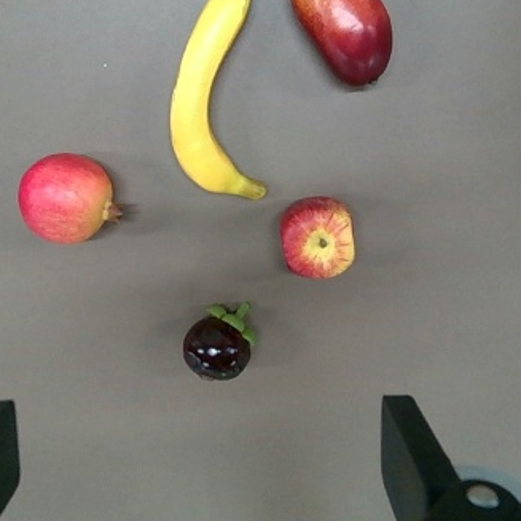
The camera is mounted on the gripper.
Suppose the apple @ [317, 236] is dragged straight away from the banana. Which way does it move in the camera's view, left or right?
right

Which side edge of the image does the apple manage to be nearer to than the banana, right or left?
right

